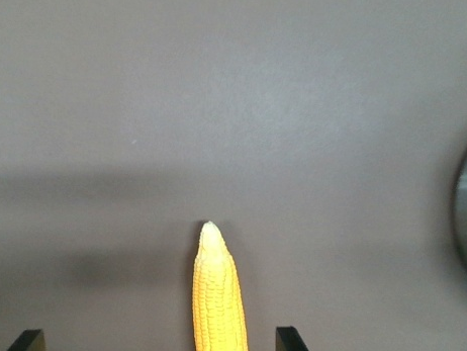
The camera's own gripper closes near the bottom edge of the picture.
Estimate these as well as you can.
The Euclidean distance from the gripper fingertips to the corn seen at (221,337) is 7.3 inches.
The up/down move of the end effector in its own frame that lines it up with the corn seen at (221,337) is 3.3 inches down.
